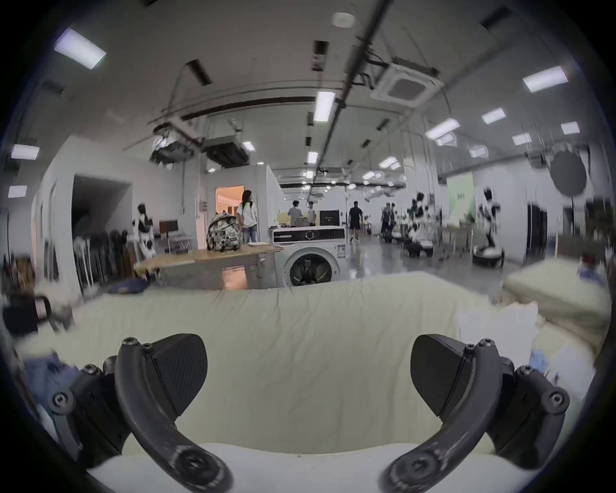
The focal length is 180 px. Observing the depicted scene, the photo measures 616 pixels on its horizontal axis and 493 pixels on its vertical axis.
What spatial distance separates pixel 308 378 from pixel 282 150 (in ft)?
30.304

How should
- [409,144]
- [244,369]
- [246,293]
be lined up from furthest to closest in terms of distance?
1. [409,144]
2. [246,293]
3. [244,369]

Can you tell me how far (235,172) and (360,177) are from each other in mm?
5499

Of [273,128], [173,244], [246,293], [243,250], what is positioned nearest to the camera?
[246,293]

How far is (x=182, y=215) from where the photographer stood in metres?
5.204

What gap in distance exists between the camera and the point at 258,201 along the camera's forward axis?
20.281 feet

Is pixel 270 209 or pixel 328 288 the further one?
pixel 270 209

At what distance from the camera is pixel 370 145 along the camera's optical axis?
7698 mm

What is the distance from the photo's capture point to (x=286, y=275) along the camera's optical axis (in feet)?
4.806

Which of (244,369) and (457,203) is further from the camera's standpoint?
(457,203)

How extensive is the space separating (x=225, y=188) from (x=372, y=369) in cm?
698.3

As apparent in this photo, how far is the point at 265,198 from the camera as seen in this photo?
6211 mm

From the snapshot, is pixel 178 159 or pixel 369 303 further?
pixel 178 159

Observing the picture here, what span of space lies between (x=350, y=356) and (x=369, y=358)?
1.84 inches

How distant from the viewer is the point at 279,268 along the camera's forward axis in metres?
1.449

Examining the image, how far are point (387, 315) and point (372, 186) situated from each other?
791.4 centimetres

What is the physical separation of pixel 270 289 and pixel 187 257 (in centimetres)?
63.2

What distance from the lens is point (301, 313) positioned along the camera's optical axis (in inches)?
24.95

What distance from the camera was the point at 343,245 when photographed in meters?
1.449

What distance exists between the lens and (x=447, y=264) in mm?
2970

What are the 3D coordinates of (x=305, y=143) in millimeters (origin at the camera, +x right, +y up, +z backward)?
(-110, 4954, -7926)

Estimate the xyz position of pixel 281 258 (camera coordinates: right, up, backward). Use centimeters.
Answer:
(-21.1, -9.4, -143.4)

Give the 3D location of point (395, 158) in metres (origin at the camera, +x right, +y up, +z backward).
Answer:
(3.719, 3.749, -6.641)
